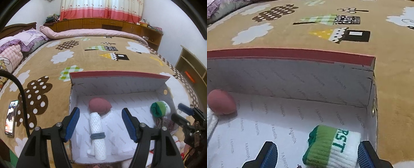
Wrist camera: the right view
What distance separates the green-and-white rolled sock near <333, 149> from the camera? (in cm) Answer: Roughly 15.2 centimetres
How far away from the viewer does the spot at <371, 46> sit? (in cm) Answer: Roughly 40.4 centimetres
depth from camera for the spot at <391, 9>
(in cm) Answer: Roughly 66.2 centimetres
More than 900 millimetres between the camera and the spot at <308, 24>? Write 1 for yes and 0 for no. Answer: 0
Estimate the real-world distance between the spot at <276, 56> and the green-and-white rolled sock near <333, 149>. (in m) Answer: Roughly 0.121 metres
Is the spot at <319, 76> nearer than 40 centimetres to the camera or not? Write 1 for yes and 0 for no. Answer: 1
